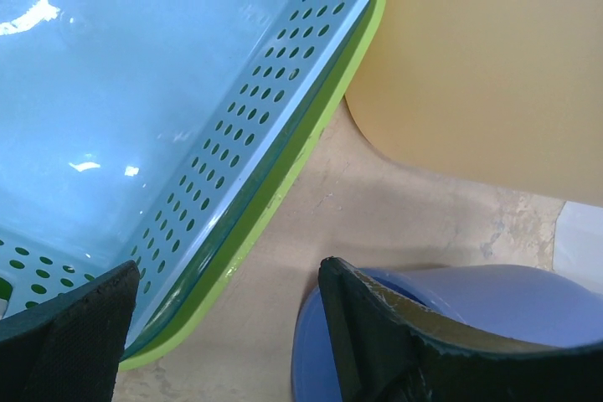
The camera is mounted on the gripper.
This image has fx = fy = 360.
Q: Estimate the left/right move needed to align the gripper with the green tray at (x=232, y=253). (Unit: millimetres)
A: 7 left
Q: Relative to the hand, does the perforated blue basket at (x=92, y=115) fall on the left or right?
A: left
Q: Report the distance the green tray lies ahead of the fingertips along the gripper's heading. (Unit: millimetres) Digits only.
A: 58
